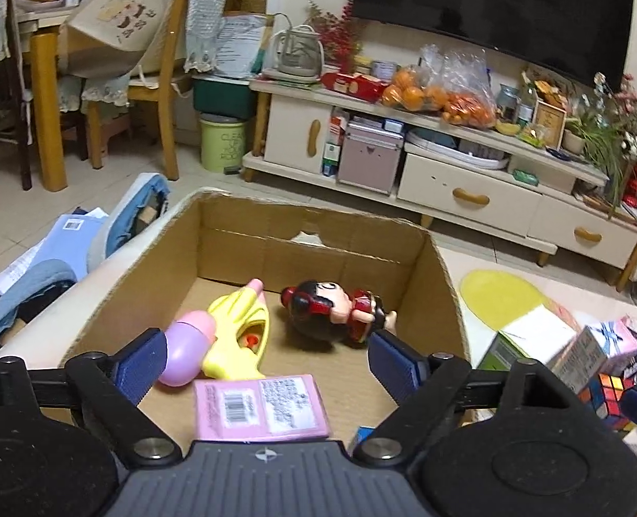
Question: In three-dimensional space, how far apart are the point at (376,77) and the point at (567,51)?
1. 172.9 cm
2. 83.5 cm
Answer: 2. 83.5 cm

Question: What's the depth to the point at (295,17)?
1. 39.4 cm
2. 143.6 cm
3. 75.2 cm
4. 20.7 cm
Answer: 2. 143.6 cm

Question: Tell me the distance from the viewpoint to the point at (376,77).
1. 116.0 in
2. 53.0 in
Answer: 2. 53.0 in

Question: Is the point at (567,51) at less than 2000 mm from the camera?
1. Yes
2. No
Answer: 1. Yes

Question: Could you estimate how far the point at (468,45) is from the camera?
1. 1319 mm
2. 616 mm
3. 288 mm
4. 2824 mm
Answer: 1. 1319 mm

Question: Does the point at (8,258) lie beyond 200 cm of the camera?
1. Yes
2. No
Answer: 2. No

